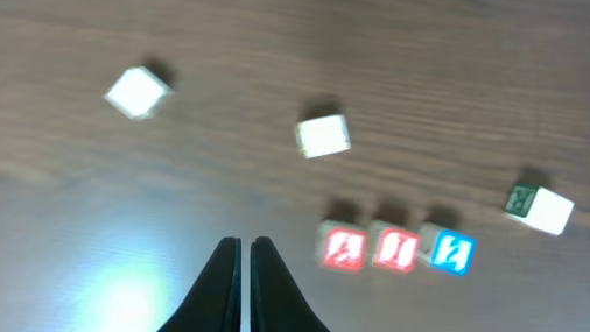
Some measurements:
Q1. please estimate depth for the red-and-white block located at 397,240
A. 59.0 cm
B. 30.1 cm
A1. B

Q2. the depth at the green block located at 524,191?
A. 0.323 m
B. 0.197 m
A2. A

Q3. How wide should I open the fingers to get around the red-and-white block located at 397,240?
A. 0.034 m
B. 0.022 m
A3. A

